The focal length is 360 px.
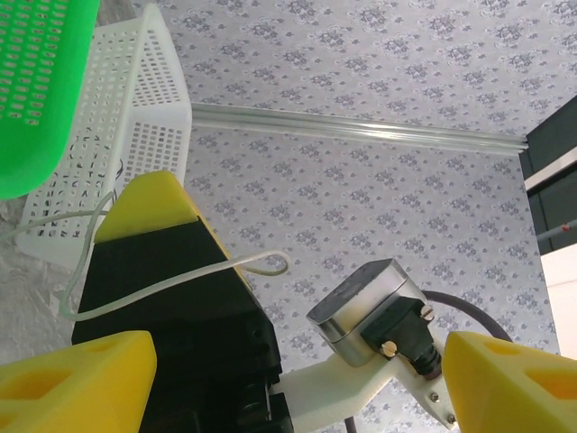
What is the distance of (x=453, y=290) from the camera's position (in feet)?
2.664

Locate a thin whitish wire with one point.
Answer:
(144,293)

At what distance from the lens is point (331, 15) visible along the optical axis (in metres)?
0.633

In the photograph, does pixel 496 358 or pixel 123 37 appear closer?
pixel 496 358

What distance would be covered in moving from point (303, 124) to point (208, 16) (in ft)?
1.139

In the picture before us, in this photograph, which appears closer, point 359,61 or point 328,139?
point 359,61

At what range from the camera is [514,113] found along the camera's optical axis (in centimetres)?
85.7

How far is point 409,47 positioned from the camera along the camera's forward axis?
69.1 cm

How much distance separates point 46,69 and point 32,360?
0.282 metres

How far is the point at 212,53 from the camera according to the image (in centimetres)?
72.8

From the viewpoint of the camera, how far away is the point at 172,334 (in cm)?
11.6

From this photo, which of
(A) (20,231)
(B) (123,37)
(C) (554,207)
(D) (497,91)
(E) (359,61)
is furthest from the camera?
(C) (554,207)

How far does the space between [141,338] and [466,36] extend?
774mm

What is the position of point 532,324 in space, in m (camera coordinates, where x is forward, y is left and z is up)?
(0.804, -0.550, -0.246)

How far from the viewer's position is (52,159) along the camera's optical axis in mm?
262

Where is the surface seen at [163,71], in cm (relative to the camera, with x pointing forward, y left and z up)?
(53.2, 19.6, 22.0)

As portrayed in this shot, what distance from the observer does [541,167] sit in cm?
282.4

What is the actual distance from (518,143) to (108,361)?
110.7 cm
